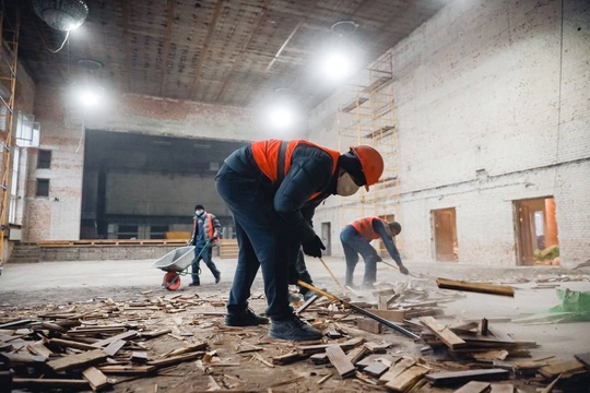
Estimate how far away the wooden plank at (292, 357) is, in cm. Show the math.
Edges: (272, 363), (306, 353)
True span ≈ 24.4 cm
Apparent span = √((306 - 272)² + (363 - 353)²) = 35 px
Focal length ≈ 350 px
Distance = focal length × true span / apparent span = 350 × 24.4 / 35 = 244.0 cm
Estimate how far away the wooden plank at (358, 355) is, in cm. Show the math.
Edges: (350, 361), (366, 347)
True span ≈ 15.7 cm
Apparent span = √((366 - 350)² + (361 - 347)²) = 21 px
Distance = focal length × true span / apparent span = 350 × 15.7 / 21 = 261.7 cm
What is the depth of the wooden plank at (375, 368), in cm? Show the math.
Edges: (363, 368), (388, 368)
True span ≈ 16.1 cm
Apparent span = 388 - 363 = 25 px
Distance = focal length × true span / apparent span = 350 × 16.1 / 25 = 225.4 cm
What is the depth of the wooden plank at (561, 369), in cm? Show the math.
Edges: (539, 373), (582, 363)
True span ≈ 25.3 cm
Apparent span = √((582 - 539)² + (373 - 363)²) = 44 px
Distance = focal length × true span / apparent span = 350 × 25.3 / 44 = 201.2 cm
